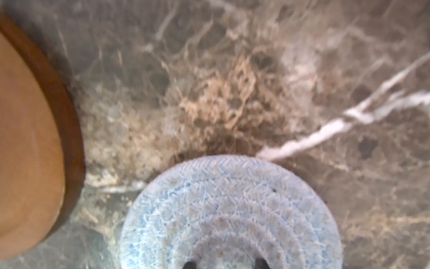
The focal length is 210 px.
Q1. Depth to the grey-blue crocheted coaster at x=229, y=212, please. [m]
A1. 0.085 metres

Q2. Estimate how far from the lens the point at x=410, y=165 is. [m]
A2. 0.081 metres

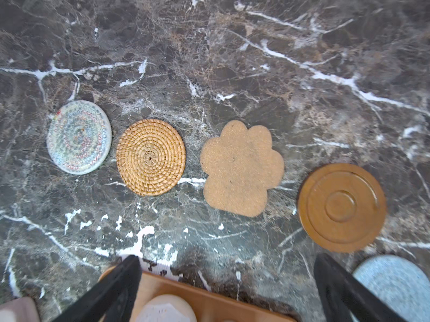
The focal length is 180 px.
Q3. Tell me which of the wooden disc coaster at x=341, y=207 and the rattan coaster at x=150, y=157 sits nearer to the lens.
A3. the wooden disc coaster

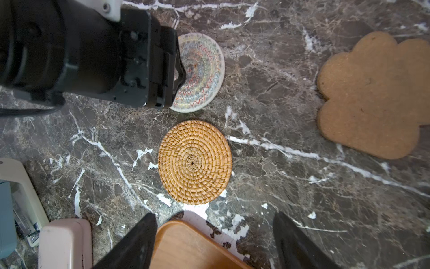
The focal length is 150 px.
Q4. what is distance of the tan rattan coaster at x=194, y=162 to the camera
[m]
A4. 0.205 metres

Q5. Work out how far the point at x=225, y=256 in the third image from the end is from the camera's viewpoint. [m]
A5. 0.090 metres

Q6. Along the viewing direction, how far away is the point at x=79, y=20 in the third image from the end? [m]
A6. 0.083 metres

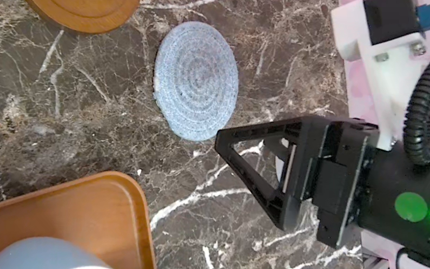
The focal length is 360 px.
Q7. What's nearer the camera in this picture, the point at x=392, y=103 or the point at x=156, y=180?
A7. the point at x=392, y=103

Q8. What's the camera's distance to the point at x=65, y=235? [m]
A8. 0.274 metres

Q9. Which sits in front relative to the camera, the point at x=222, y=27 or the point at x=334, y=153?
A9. the point at x=334, y=153

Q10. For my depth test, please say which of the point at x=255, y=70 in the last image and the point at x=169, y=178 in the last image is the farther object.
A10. the point at x=255, y=70 in the last image

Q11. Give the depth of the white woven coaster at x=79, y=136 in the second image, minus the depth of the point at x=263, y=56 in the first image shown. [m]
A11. 0.212 metres

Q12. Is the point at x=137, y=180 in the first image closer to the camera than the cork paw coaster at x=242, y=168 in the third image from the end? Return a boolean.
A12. true

